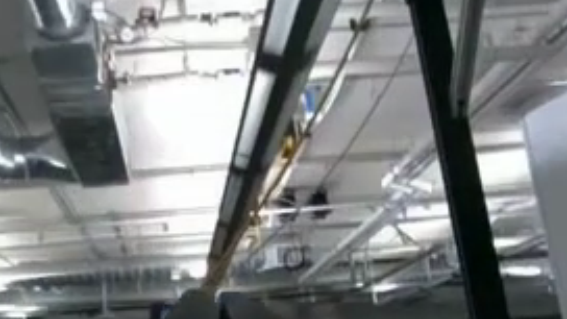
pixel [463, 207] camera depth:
86 cm
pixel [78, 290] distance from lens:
433 cm
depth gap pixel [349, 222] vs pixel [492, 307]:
383 cm
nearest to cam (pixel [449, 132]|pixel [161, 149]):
pixel [449, 132]
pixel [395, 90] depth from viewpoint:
359 cm
